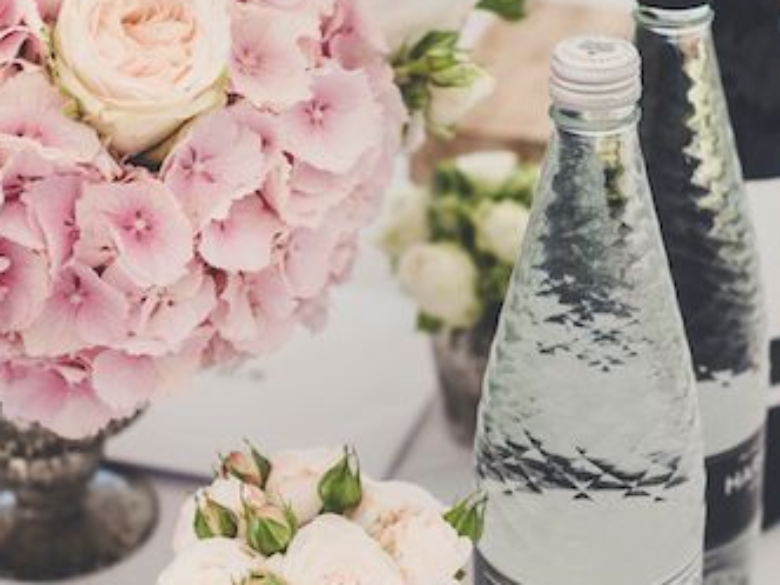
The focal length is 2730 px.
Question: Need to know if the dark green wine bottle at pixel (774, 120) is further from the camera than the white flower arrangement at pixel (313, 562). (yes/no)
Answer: Yes

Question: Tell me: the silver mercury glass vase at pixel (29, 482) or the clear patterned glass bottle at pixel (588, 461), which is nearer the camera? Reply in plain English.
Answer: Of the silver mercury glass vase at pixel (29, 482) and the clear patterned glass bottle at pixel (588, 461), the lower depth value goes to the clear patterned glass bottle.

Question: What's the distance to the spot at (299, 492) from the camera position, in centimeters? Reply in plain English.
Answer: The range from the camera to the spot at (299, 492) is 100.1 centimeters.

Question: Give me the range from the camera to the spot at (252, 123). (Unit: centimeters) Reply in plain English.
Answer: In this image, the depth of the spot at (252, 123) is roughly 100.9 centimeters.

